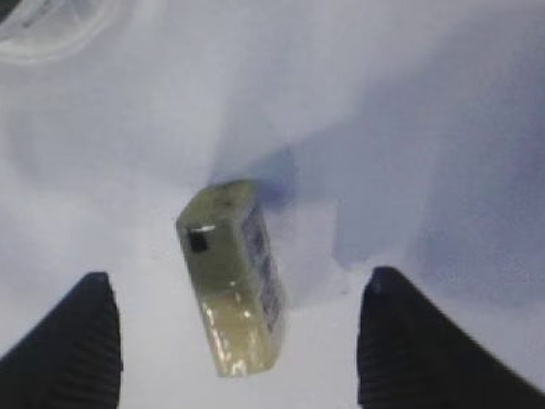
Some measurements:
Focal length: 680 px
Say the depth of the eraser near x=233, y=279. 0.126 m
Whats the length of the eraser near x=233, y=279 0.038 m
